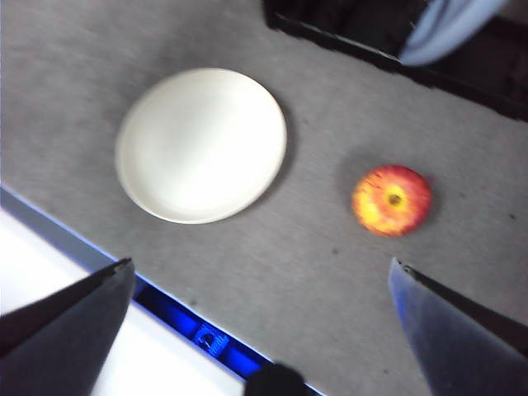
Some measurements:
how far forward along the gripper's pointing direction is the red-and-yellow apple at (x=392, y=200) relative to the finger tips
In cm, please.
21 centimeters
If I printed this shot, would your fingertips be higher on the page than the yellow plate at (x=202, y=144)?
no
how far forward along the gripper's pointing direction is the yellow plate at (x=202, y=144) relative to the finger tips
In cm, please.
34 centimeters
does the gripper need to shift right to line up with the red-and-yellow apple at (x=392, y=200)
yes
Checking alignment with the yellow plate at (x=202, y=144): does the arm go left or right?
left
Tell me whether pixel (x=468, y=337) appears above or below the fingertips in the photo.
below
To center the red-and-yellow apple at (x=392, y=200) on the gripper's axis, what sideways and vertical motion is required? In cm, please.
12 centimeters to the right, 6 centimeters down
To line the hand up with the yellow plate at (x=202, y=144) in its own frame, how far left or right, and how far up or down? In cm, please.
8 centimeters to the left, 3 centimeters down
